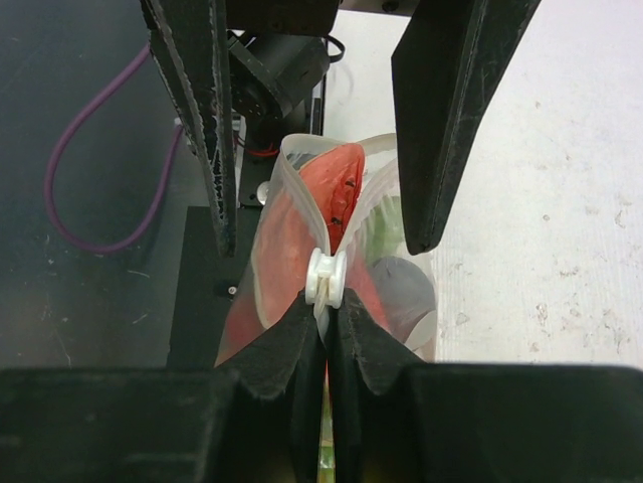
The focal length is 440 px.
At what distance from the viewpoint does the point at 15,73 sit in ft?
1.742

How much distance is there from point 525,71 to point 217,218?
0.506 m

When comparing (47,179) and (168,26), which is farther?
(47,179)

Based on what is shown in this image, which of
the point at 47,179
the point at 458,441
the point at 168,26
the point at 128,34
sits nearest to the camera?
the point at 458,441

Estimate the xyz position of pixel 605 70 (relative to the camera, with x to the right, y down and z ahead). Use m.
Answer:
(0.334, -0.200, 0.496)

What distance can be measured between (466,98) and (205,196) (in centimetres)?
39.7

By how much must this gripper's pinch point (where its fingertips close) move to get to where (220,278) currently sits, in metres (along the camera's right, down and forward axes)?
(-0.103, 0.019, 0.294)

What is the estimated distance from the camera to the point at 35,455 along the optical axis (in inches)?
1.18

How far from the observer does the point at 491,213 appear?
0.452m

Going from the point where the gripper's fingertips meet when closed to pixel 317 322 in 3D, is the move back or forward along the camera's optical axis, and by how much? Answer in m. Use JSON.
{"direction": "back", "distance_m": 0.037}

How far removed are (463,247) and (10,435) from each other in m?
0.445

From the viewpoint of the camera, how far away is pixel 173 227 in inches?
18.26

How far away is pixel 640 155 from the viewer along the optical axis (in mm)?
463

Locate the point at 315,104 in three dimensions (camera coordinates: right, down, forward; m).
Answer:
(-0.006, -0.157, 0.498)

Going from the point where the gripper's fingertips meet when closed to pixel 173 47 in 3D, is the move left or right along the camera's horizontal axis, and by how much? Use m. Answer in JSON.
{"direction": "left", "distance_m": 0.035}

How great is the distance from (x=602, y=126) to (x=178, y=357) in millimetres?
516

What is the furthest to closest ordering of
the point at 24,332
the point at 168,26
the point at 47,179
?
the point at 24,332 > the point at 47,179 > the point at 168,26

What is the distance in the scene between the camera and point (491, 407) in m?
0.031

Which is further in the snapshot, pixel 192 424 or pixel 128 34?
pixel 128 34

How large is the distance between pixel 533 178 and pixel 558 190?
1.10 inches

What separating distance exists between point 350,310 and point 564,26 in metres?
0.568

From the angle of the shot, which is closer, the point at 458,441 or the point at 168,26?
the point at 458,441

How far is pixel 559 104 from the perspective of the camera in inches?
19.14

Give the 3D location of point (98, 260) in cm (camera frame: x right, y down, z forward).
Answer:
(-23.0, 1.9, 45.8)

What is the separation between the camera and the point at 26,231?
47.0 cm

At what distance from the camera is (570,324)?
0.415 m

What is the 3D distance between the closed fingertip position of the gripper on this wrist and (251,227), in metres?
0.315
